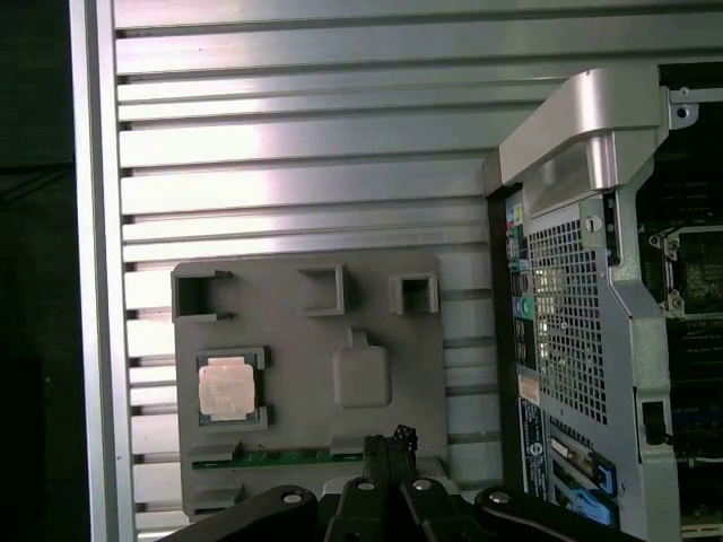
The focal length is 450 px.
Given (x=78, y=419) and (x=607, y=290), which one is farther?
(x=78, y=419)

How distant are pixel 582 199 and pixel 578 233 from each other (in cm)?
2.0

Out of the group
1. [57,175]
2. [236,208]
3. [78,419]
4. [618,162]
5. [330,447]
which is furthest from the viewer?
[78,419]

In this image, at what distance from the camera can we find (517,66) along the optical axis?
0.380m

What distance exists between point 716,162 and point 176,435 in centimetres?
49.5

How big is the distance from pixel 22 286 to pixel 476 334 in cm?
131.8

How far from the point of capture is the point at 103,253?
1.229 ft

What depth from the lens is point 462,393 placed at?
1.223 feet

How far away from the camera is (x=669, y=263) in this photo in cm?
35.4

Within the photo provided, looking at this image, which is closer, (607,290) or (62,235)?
(607,290)

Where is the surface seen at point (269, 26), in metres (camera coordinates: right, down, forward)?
(-0.078, -0.214, 0.380)

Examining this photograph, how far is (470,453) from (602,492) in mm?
143

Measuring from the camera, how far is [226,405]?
348 mm

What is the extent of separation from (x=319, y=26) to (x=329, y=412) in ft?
1.067

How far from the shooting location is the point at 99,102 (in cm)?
37.9

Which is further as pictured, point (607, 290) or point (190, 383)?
point (190, 383)

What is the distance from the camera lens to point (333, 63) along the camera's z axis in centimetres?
37.9

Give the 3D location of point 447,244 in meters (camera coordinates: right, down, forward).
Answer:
(0.074, -0.027, 0.376)

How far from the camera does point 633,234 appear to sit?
0.222 m

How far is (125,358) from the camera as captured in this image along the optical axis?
372mm

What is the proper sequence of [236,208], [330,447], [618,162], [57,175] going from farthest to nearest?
[57,175] → [236,208] → [330,447] → [618,162]

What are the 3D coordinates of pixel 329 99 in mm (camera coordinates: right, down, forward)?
(-26, -150, 378)

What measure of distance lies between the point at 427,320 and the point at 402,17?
25.9cm
